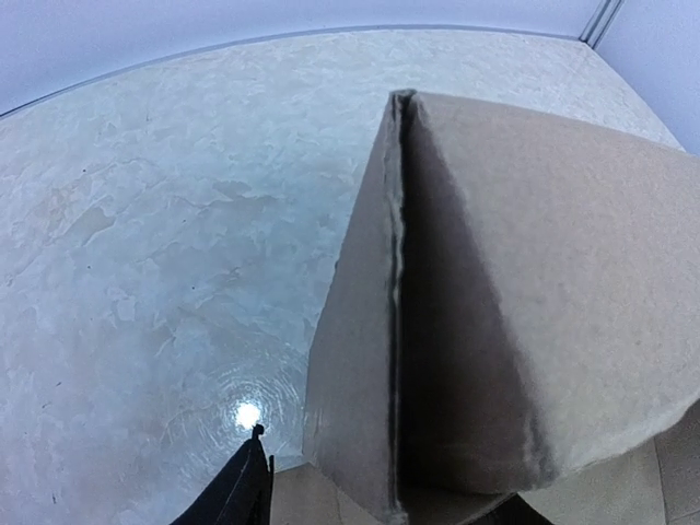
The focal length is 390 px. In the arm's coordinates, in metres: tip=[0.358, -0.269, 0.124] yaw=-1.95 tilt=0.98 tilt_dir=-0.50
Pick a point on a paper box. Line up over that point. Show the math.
Paper box: pixel (506, 341)
Spot straight below the gripper: (321, 458)
Gap right in the image ≈ 0.010 m
Gap up in the image ≈ 0.012 m
Image right, in the arm's axes = (cos(yaw), sin(yaw)) = (cos(-1.95), sin(-1.95)) = (-0.370, -0.929)
Image up, in the arm's axes = (-sin(yaw), cos(yaw)) = (0.929, -0.370)
Move = gap right · image right + gap up · image up = 0.010 · (-0.370, -0.929) + 0.012 · (0.929, -0.370) = (0.007, -0.014) m
Goal = tip + move = (0.358, -0.269) + (0.007, -0.014) = (0.365, -0.283) m
Distance to move = √(0.007² + (-0.014)²) = 0.016 m
Lined up before moving (within 0.02 m)? 0.016 < 0.02, so yes
